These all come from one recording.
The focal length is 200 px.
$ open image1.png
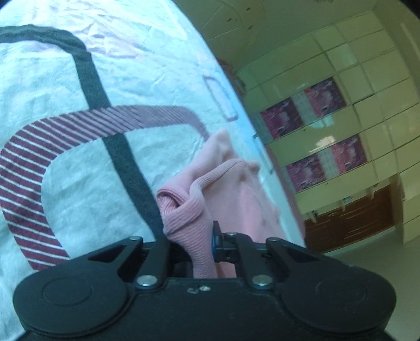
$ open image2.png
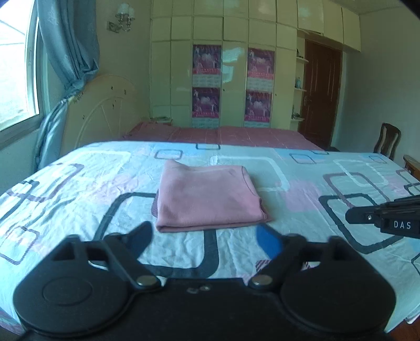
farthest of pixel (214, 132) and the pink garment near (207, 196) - pixel (214, 132)
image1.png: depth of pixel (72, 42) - 10.7 centimetres
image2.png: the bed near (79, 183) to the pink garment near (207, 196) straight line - 39.7 centimetres
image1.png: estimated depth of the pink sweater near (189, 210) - 11.0 centimetres
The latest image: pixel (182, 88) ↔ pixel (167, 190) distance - 246.1 centimetres
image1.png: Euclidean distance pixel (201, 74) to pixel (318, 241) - 353.0 centimetres
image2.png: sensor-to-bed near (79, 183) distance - 50.6 centimetres
